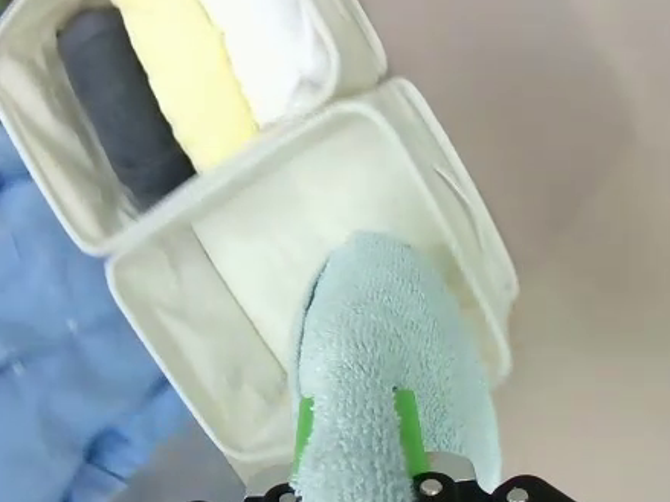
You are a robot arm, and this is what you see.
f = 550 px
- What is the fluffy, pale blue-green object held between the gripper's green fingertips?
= It is a towel.
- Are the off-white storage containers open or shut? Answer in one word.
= Open
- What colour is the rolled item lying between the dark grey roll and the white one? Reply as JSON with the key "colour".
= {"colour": "yellow"}
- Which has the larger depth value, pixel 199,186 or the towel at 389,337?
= pixel 199,186
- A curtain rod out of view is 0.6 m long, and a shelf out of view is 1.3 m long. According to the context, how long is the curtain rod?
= 0.6 m long
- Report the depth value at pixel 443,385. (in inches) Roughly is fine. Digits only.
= 7
